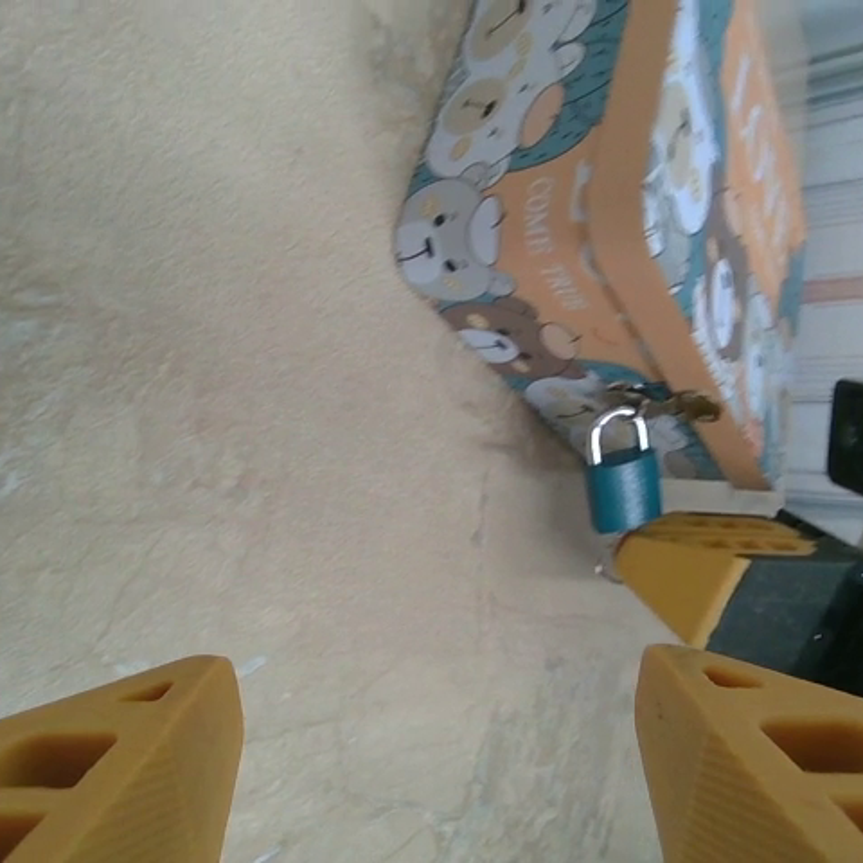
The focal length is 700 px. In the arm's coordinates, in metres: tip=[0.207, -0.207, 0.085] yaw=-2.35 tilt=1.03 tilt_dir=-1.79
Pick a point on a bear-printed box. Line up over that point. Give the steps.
Bear-printed box: at (603, 220)
Where the gripper would land: (129, 605)
Offset right in the picture: about 0.073 m
Offset up in the picture: about 0.082 m
Picture right, in the arm's axes = (cos(yaw), sin(yaw)) = (cos(-2.35), sin(-2.35)) = (-0.703, -0.711)
Picture up, in the arm's axes = (-sin(yaw), cos(yaw)) = (0.711, -0.703)
Move = offset right * picture right + offset up * picture up = 0.073 * (-0.703, -0.711) + 0.082 * (0.711, -0.703) = (0.007, -0.110) m
Goal = tip + move = (0.207, -0.207) + (0.007, -0.110) = (0.214, -0.317) m
Length of the move = sqrt(0.007^2 + (-0.110)^2) = 0.110 m
Lined up to begin with (within 0.02 m)? 0.110 >= 0.02, so no
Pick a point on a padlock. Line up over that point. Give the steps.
Padlock: at (622, 480)
Where the gripper would land: (129, 605)
Offset right in the picture: about 0.148 m
Offset up in the picture: about 0.020 m
Picture right, in the arm's axes = (cos(yaw), sin(yaw)) = (cos(-2.35), sin(-2.35)) = (-0.703, -0.711)
Picture up, in the arm's axes = (-sin(yaw), cos(yaw)) = (0.711, -0.703)
Move = offset right * picture right + offset up * picture up = 0.148 * (-0.703, -0.711) + 0.020 * (0.711, -0.703) = (-0.090, -0.119) m
Goal = tip + move = (0.207, -0.207) + (-0.090, -0.119) = (0.117, -0.326) m
Length of the move = sqrt((-0.090)^2 + (-0.119)^2) = 0.149 m
Lined up to begin with (within 0.02 m)? 0.149 >= 0.02, so no
